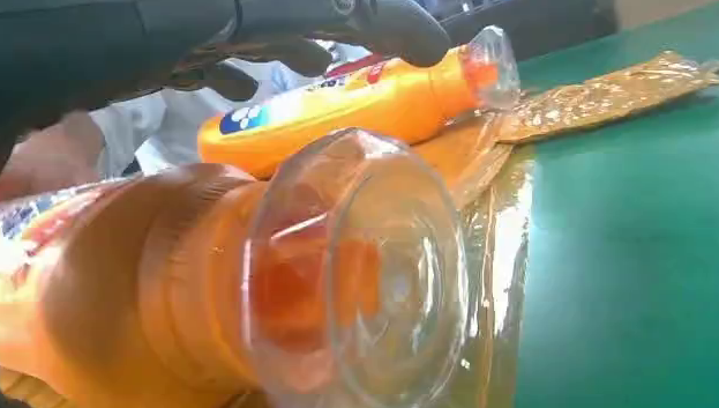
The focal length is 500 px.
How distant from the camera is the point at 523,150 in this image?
1.003 feet

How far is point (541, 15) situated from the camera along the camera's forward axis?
71.7cm

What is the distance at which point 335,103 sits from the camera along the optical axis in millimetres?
419

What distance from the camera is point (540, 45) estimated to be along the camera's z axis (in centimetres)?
73.0

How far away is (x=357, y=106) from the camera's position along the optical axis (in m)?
0.41

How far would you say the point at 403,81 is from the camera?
1.309 ft

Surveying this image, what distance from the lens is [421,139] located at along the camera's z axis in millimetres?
414

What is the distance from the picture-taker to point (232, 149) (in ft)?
1.51
